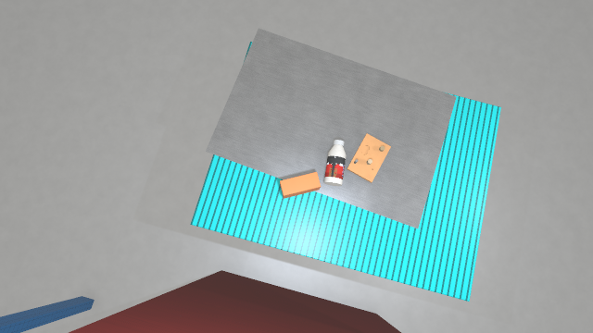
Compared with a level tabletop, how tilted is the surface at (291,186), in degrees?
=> 0
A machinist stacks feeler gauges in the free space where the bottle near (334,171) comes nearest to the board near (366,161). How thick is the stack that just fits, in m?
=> 0.014
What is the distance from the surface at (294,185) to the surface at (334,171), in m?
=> 0.120
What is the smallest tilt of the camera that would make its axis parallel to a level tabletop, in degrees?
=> 78
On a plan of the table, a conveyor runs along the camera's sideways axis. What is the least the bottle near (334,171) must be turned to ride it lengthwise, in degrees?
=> 81
